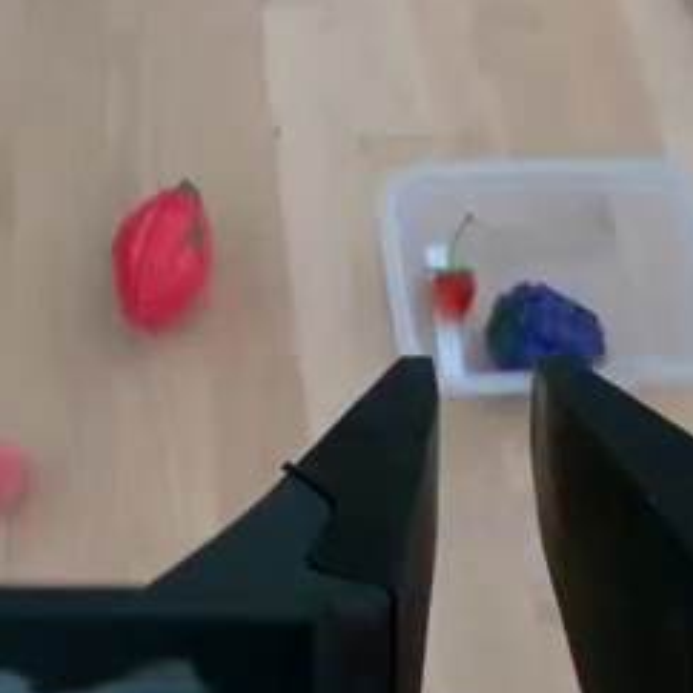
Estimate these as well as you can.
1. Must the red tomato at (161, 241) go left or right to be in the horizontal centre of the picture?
right
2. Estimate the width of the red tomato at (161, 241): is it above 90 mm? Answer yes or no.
no
